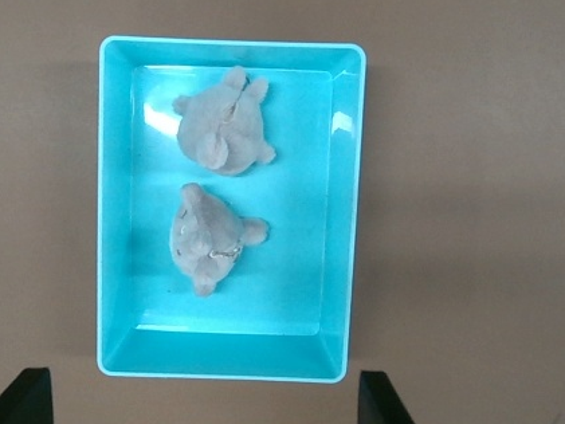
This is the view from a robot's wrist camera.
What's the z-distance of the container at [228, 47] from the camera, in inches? around 18.7in
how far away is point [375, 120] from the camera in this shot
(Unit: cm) around 58.4cm
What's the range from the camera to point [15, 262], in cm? around 56.4cm
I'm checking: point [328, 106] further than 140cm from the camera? no
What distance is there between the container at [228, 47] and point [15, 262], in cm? around 34.0cm
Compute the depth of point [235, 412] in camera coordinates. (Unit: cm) around 60.8cm
